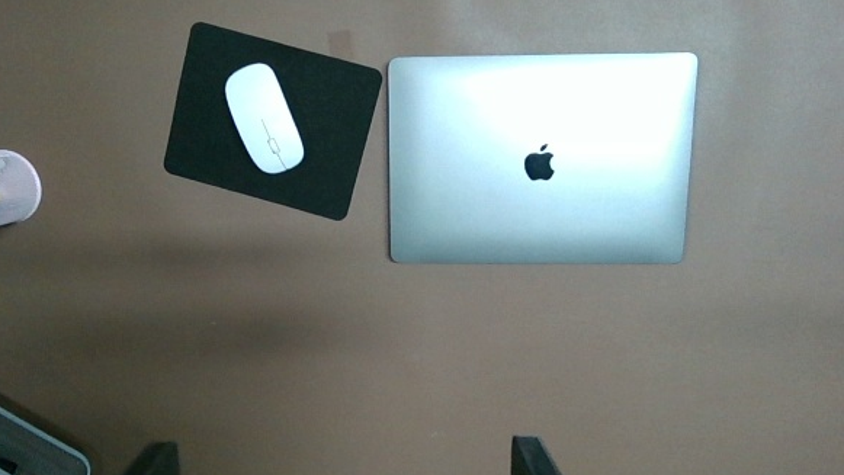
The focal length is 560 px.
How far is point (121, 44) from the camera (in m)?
0.591
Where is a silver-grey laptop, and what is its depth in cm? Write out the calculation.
Location: (529, 159)
Opposite edges: (389, 161), (688, 157)
Span in pixels = √((688 - 389)² + (161 - 157)²) = 299 px
Actual span ≈ 30.1 cm
Distance = focal length × actual span / span in pixels = 560 × 30.1 / 299 = 56.4 cm
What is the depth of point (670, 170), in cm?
56.5
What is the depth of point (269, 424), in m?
0.653
